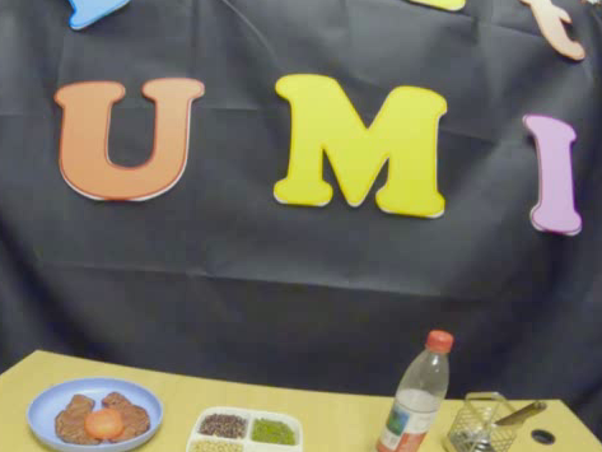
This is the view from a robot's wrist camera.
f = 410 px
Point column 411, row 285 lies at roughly 0.851 m from the camera.
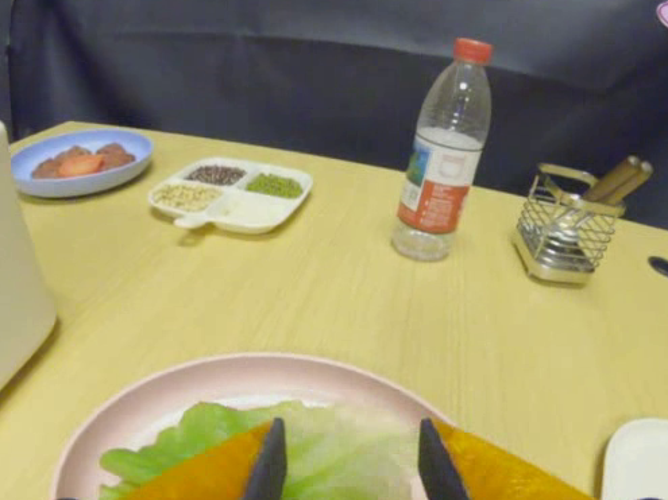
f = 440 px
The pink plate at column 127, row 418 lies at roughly 0.195 m from the camera.
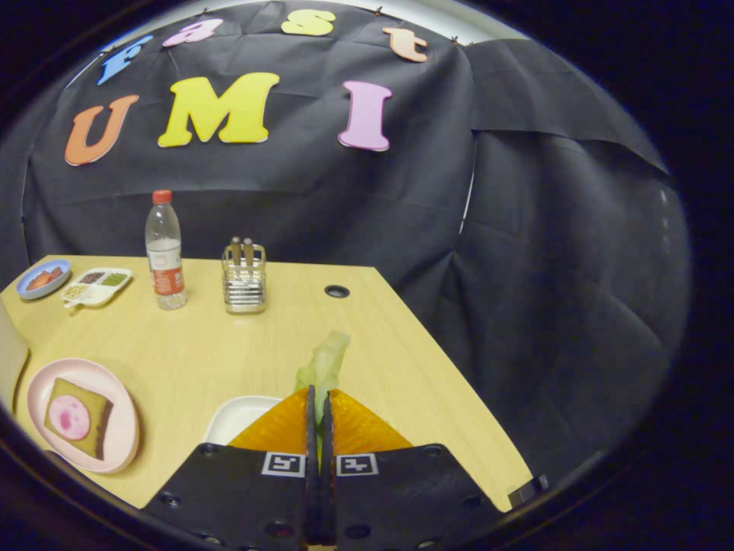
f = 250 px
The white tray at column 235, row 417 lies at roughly 0.198 m from the camera.
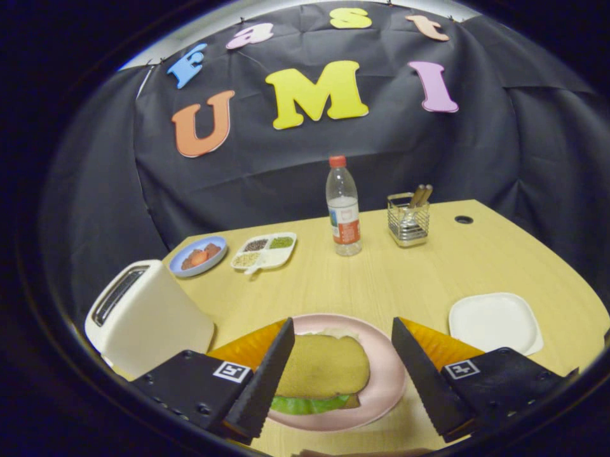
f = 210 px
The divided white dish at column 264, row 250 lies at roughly 0.518 m from the camera.
